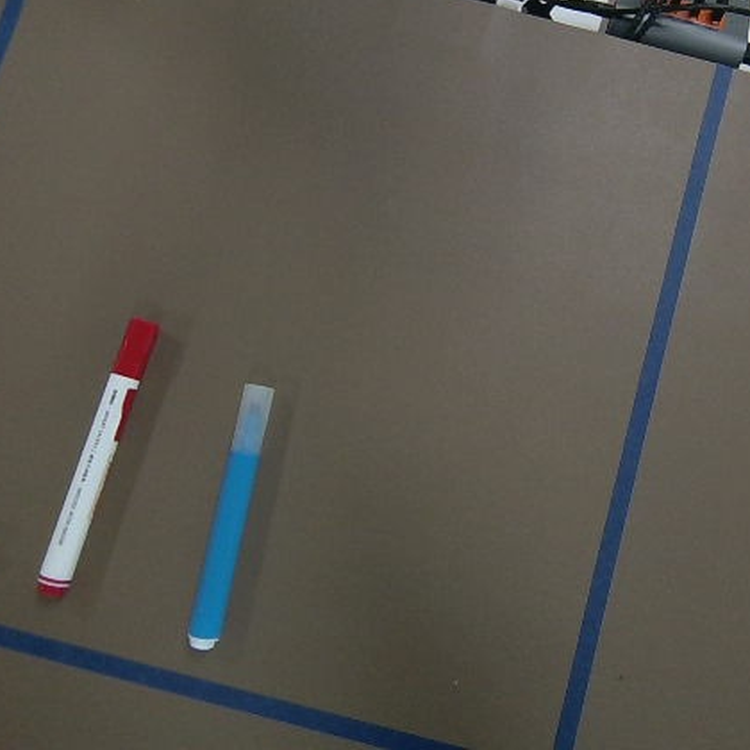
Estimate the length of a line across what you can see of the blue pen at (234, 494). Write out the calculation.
Real size ≈ 13.2 cm
Endpoints: (201, 648), (258, 386)
Size in pixels = √((258 − 201)² + (648 − 386)²) = 268 px
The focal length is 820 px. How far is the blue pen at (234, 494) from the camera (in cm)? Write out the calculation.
Distance = focal length × real size / size in pixels = 820 × 13.2 / 268 = 40.4 cm
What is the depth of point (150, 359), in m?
0.439
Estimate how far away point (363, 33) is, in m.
0.475
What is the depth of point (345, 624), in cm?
42.2
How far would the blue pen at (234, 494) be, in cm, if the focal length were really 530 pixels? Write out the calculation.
Distance = focal length × real size / size in pixels = 530 × 13.2 / 268 = 26.1 cm
